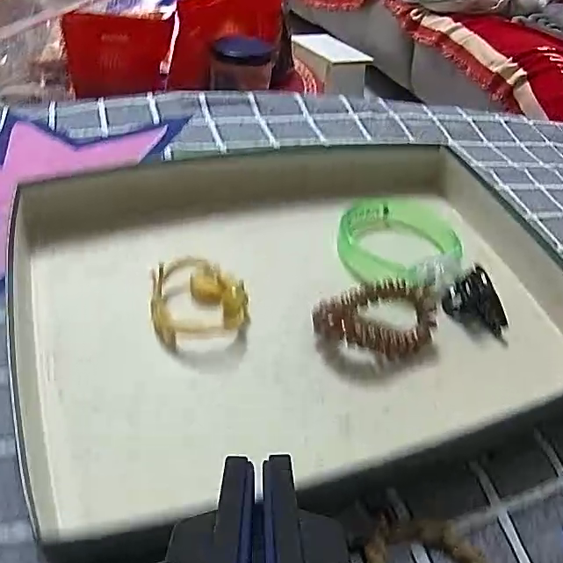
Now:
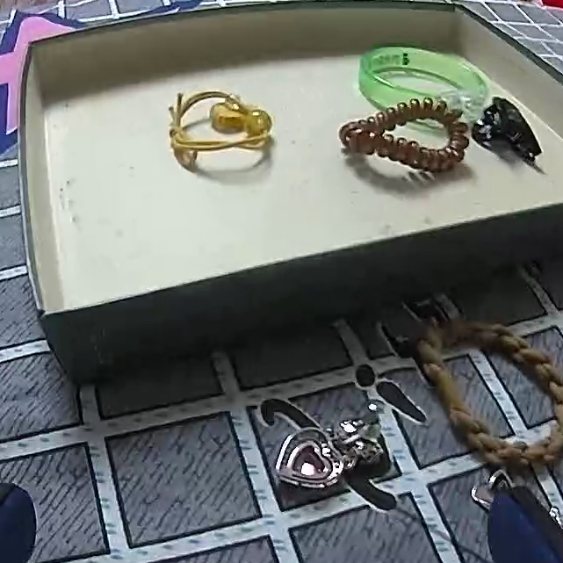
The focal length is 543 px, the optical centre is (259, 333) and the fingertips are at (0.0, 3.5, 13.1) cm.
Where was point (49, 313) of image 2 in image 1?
[45, 536]
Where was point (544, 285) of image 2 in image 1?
[492, 474]
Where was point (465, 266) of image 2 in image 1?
[418, 463]
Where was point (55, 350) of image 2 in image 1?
[49, 555]
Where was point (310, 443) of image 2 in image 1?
out of view
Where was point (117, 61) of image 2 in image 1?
[104, 203]
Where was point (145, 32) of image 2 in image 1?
[132, 179]
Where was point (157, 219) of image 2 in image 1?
[137, 405]
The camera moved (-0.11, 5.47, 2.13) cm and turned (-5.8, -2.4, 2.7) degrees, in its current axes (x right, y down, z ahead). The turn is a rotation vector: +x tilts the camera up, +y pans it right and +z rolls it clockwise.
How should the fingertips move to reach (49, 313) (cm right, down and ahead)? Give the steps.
Same point in image 1: (45, 536)
Lens distortion: too large to triangulate
Depth ≈ 13.6 cm
Right of the camera ≈ -5.5 cm
Down from the camera ≈ -0.5 cm
Offset = (right, down, depth) - fingertips = (-5.5, -0.5, 13.6) - (0.0, 3.5, 13.1) = (-5.5, -4.0, 0.5) cm
Would the fingertips close on that exact spot? no
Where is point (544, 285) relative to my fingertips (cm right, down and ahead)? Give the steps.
Same point in image 1: (492, 474)
Lens distortion: too large to triangulate
Depth ≈ 19.8 cm
Right of the camera ≈ 11.6 cm
Down from the camera ≈ -1.9 cm
Offset = (right, down, depth) - fingertips = (11.6, -1.9, 19.8) - (0.0, 3.5, 13.1) = (11.6, -5.4, 6.7) cm
Would the fingertips close on that exact spot? no
